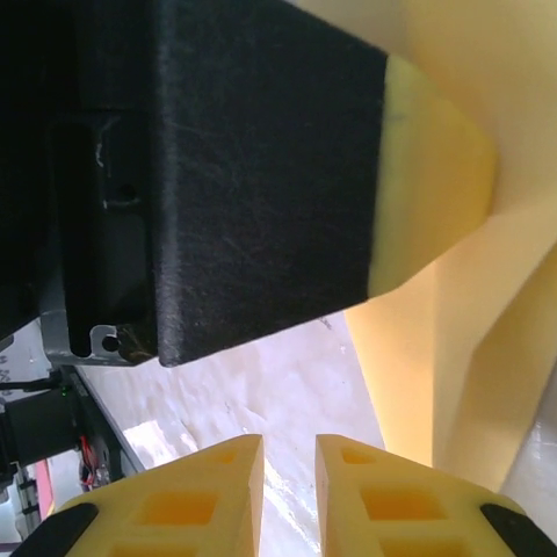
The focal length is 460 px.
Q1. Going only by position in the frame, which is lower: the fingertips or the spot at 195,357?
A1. the fingertips

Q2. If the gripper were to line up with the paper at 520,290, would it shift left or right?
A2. right

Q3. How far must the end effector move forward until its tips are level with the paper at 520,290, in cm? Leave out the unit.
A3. 1.6

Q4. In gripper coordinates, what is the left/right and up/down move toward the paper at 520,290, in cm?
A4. 4.8 to the right and 3.0 up

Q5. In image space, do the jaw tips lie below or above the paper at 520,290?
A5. below

